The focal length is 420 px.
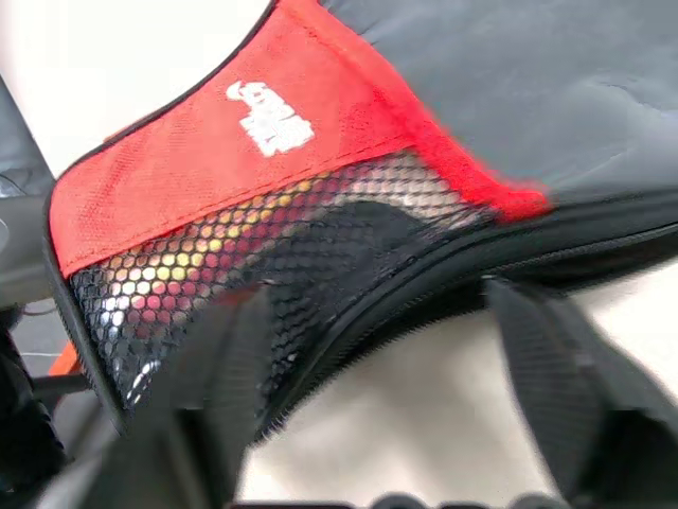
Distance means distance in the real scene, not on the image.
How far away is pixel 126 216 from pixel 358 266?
8.4 cm

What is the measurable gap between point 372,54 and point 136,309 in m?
0.120

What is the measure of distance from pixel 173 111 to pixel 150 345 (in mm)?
95

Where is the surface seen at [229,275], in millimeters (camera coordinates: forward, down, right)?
(123, 6, -31)

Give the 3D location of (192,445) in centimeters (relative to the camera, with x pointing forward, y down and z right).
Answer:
(6.3, 2.9, -2.2)

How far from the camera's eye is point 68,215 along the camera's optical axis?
0.149 m

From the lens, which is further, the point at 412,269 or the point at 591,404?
the point at 412,269

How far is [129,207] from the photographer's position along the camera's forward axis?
144mm

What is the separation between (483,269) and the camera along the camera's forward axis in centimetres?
11.1

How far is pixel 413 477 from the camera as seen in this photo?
0.129 meters

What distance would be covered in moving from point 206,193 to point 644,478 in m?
0.129

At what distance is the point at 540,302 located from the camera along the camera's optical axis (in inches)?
3.30

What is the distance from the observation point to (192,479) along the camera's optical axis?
0.209 ft

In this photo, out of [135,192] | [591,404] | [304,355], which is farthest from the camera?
[135,192]

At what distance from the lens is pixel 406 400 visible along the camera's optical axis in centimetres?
13.6

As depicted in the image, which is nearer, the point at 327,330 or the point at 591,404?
the point at 591,404

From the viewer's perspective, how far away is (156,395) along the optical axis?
0.064m
